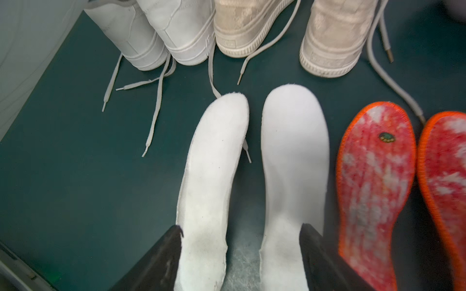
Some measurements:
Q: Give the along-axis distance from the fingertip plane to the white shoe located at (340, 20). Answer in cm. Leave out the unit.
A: 16.6
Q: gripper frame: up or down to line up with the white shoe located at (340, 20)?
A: up
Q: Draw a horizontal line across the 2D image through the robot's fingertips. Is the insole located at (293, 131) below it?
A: no
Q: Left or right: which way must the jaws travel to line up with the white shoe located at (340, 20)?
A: right
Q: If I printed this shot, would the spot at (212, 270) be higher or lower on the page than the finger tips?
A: lower
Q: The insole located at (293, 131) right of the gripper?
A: yes
